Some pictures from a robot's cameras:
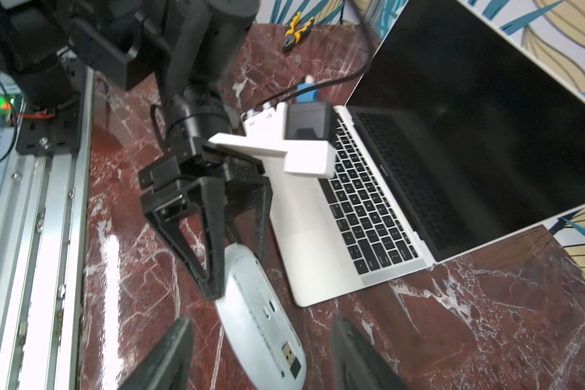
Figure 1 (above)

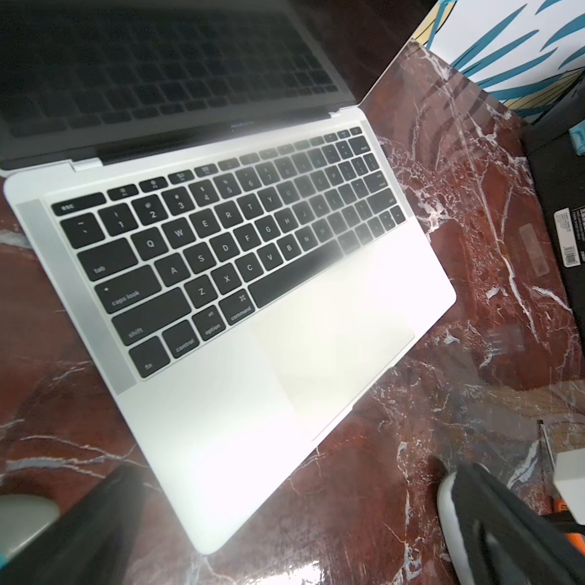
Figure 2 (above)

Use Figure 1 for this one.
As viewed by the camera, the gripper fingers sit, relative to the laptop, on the left.
